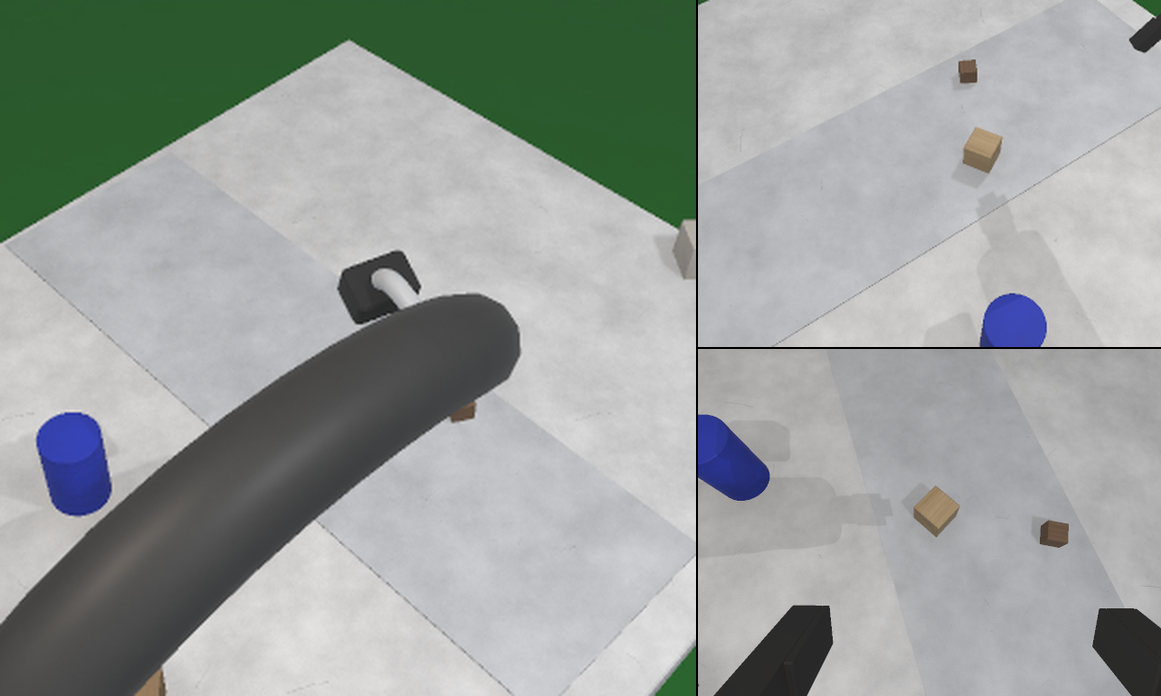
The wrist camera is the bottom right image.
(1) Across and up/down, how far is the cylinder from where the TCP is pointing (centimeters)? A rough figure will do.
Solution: 19 left, then 4 up
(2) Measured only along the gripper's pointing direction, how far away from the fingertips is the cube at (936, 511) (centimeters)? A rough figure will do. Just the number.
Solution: 19
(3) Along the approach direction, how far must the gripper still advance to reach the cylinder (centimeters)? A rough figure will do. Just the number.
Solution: 18
